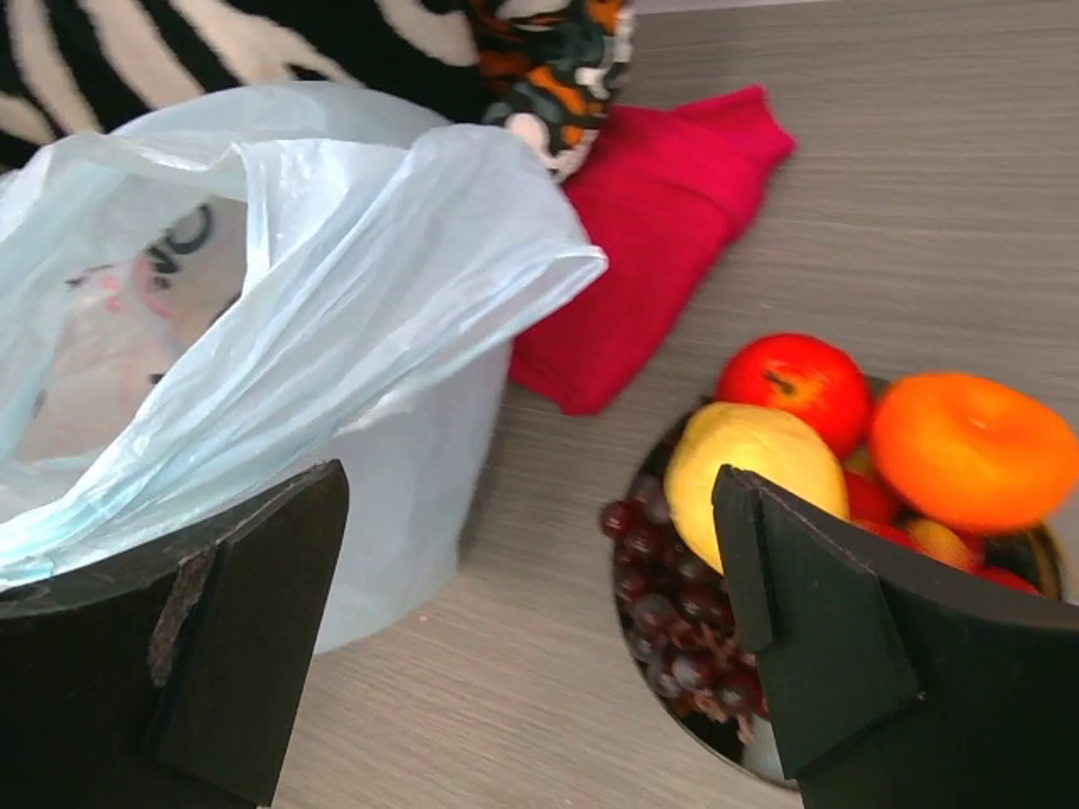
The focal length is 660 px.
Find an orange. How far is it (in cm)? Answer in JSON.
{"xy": [971, 450], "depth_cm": 28.4}
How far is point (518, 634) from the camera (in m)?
0.420
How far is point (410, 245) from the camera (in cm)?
17.5
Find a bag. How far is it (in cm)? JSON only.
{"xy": [373, 245], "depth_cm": 16.8}
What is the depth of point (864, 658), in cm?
8.5
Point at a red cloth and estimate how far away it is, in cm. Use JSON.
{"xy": [668, 186], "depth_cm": 44.2}
